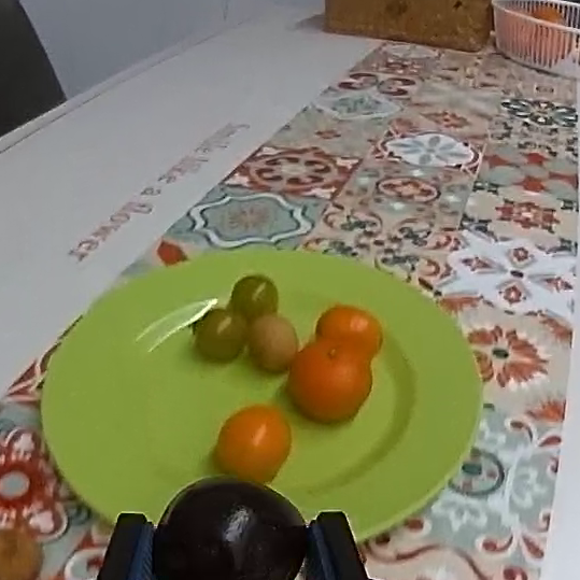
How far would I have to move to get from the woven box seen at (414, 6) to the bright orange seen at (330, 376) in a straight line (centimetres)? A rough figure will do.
roughly 80cm
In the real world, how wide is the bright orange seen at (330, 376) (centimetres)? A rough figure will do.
roughly 4cm
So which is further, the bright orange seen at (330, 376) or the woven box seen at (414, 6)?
the woven box
